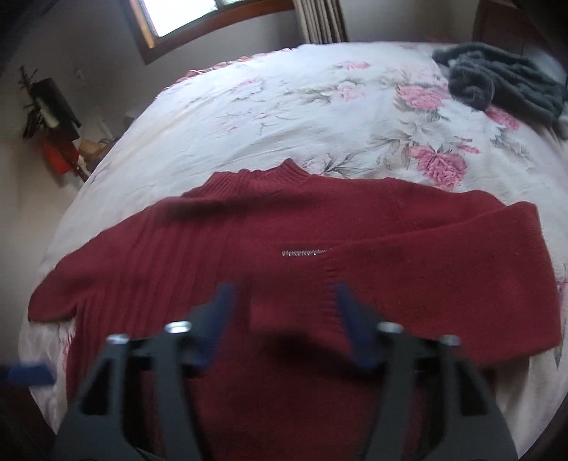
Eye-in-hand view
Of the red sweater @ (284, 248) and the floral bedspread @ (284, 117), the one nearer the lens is the red sweater.
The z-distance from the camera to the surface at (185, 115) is 0.577 metres.
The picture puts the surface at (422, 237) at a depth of 0.166 metres.
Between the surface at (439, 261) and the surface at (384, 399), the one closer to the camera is the surface at (384, 399).
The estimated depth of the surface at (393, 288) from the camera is 0.151 metres.
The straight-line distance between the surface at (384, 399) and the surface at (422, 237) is 0.161 metres.
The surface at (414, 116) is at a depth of 0.293 metres.
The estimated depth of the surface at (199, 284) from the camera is 0.196 metres.
